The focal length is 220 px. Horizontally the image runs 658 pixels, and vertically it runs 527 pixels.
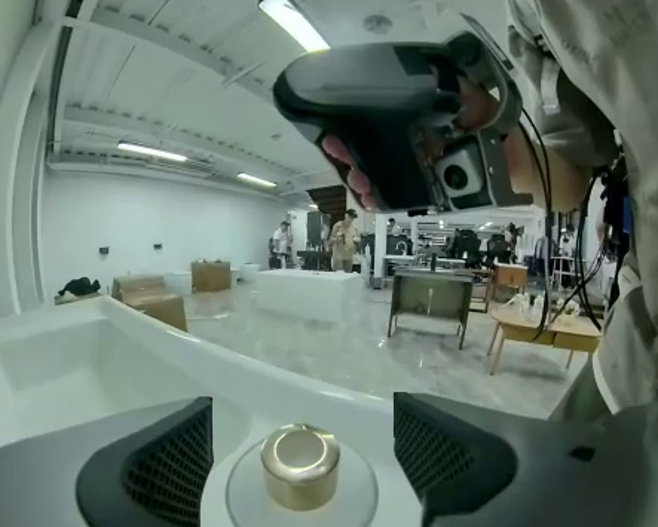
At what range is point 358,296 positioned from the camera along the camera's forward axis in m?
3.420

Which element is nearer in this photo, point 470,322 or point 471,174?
point 471,174

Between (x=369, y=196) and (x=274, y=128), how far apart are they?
4.071 meters

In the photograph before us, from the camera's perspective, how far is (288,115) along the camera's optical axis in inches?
4.71

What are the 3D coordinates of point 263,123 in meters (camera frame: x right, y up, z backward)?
(-1.002, 2.278, -3.277)

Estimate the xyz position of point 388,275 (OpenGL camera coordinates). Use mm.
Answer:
(1427, -271, -5323)

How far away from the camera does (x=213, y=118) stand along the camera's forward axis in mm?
2878

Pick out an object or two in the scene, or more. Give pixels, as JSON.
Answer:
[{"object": "white sink", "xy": [79, 346]}, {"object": "gold cap", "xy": [302, 466]}]

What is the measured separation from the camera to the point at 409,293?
2.564 metres

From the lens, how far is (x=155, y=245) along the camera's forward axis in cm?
400.8

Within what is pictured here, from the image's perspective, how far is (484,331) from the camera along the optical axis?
2.541m

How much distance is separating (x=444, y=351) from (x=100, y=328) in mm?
2531

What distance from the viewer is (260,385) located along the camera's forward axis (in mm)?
225

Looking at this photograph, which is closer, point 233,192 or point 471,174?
point 471,174

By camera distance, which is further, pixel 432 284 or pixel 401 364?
pixel 432 284

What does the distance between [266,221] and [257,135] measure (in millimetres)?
2760

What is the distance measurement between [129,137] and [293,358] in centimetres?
401.2

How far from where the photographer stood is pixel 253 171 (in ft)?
16.229
